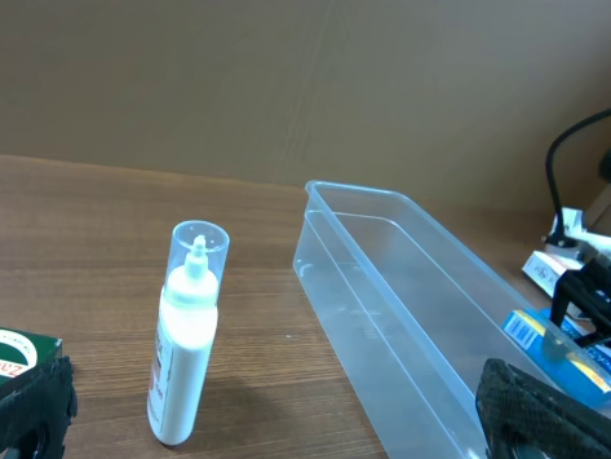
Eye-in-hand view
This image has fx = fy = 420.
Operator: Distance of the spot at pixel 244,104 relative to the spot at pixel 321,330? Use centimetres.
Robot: 34.3 cm
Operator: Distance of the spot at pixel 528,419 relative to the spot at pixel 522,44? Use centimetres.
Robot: 75.3 cm
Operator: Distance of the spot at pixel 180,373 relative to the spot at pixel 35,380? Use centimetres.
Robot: 15.1 cm
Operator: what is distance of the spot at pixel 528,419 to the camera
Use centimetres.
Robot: 7.9 cm
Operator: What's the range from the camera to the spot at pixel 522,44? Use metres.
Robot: 0.685 m
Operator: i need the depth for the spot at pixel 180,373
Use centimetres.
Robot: 21.9 cm
